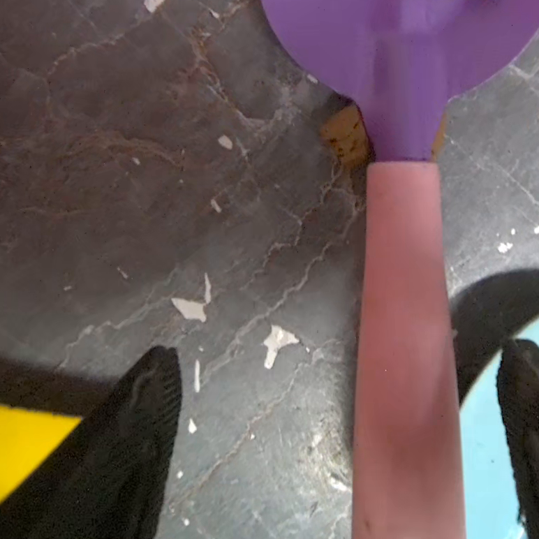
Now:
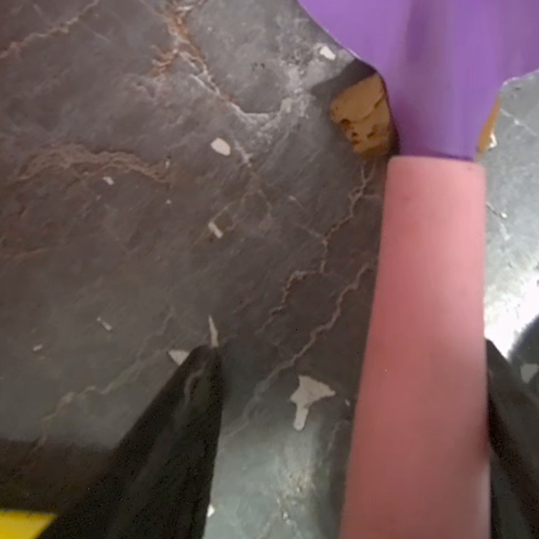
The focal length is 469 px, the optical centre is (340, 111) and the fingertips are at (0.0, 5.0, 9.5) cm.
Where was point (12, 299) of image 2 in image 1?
[51, 248]
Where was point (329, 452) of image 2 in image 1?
[291, 387]
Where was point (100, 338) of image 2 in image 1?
[118, 284]
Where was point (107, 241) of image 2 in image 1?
[131, 208]
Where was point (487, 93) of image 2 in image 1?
[436, 113]
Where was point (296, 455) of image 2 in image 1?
[264, 388]
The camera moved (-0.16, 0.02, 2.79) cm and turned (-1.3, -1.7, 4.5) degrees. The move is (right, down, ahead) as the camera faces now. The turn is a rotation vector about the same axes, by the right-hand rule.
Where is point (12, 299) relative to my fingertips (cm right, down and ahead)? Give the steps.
Match in image 1: (51, 248)
Lens distortion: small
Without the rotation = (51, 248) rotated by (1.3, 1.7, -4.5) degrees = (83, 255)
Shift in x = 83 - 12 = 71 px
Pixels from centre = 83 - 340 = -257 px
Depth = (focal length × move right - pixels from centre × move ahead) / shift = (469 × (-0.16) - (-257) × 2.79) / 71 = (-75.04 - (-717.03)) / 71 = 641.99 / 71 = 9.0 cm
Right of the camera ≈ -6.3 cm
Down from the camera ≈ 3.4 cm
Offset = (right, down, depth) - fingertips = (-6.3, 3.4, 9.0) - (0.0, 5.0, 9.5) = (-6.3, -1.6, -0.5) cm
If I closed now, would that point be between the fingertips? no
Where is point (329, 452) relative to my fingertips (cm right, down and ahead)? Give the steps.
Match in image 1: (291, 387)
Lens distortion: small
Without the rotation = (291, 387) rotated by (1.3, 1.7, -4.5) degrees = (327, 375)
Shift in y = 375 - 452 = -77 px
Pixels from centre = 375 - 111 = 264 px
Depth = (focal length × move down - pixels from centre × move ahead) / shift = (469 × 0.02 - 264 × 2.79) / (-77) = (9.38 - 736.56) / (-77) = -727.18 / (-77) = 9.4 cm
Right of the camera ≈ -0.2 cm
Down from the camera ≈ 6.4 cm
Offset = (right, down, depth) - fingertips = (-0.2, 6.4, 9.4) - (0.0, 5.0, 9.5) = (-0.2, 1.4, -0.1) cm
If I closed now, would that point be between the fingertips? maybe
